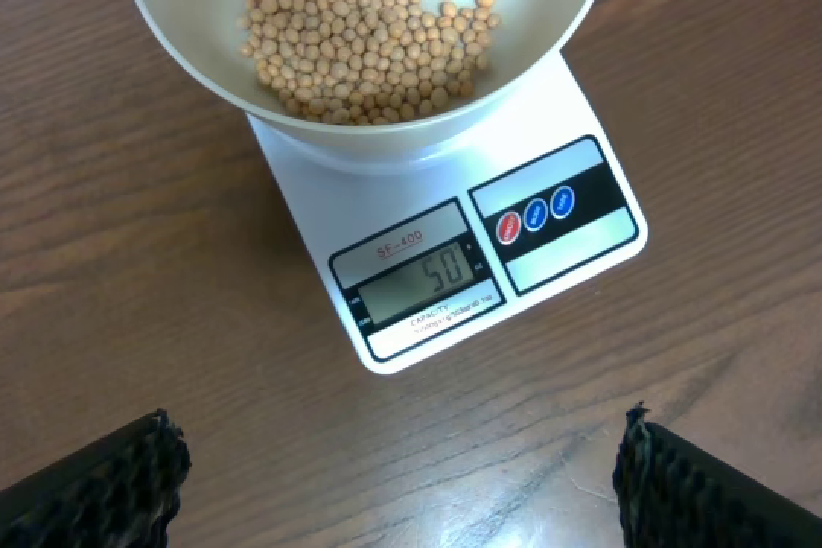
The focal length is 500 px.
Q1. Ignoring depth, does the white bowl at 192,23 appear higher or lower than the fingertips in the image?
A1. Higher

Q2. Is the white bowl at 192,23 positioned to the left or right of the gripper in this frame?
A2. Left

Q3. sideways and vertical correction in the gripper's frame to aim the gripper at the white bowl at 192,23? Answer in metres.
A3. Left: 0.081 metres; up: 0.076 metres

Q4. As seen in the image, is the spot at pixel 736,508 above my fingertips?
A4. No

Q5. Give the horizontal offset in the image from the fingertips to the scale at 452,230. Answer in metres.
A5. Right: 0.024 metres

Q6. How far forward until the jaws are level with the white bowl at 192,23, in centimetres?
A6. 14.3 centimetres

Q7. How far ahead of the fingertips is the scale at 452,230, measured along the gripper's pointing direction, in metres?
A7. 0.147 metres

